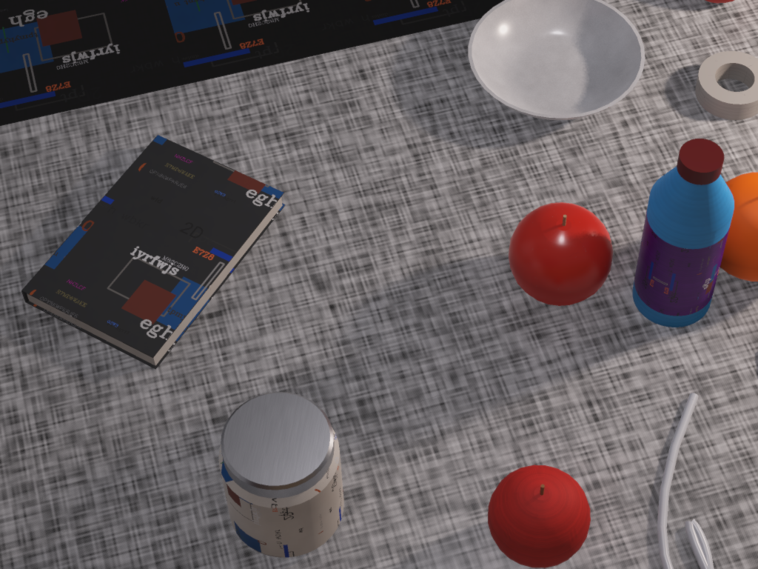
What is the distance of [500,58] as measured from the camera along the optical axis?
1.349 metres

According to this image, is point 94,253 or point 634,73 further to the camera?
point 634,73

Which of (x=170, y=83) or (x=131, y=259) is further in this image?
(x=170, y=83)

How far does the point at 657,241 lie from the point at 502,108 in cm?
24.6

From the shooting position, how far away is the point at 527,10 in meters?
1.363

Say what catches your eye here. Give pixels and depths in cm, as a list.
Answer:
- bowl (556, 56): 135.4 cm

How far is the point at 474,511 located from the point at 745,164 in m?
0.380

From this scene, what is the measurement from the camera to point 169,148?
1.289 metres

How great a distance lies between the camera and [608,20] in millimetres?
1351

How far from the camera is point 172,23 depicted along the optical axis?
2.619m

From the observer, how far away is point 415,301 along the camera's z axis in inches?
47.88

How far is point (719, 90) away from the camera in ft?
4.291

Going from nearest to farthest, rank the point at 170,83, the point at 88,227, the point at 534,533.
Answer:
the point at 534,533 < the point at 88,227 < the point at 170,83

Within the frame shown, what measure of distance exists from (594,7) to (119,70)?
53.01 inches

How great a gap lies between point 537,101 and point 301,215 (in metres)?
0.221

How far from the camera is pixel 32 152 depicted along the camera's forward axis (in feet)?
4.301

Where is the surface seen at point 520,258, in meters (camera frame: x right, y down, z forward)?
(0.102, -0.019, 1.174)

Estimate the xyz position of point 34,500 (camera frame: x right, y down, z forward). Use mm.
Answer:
(-240, 150, 1125)
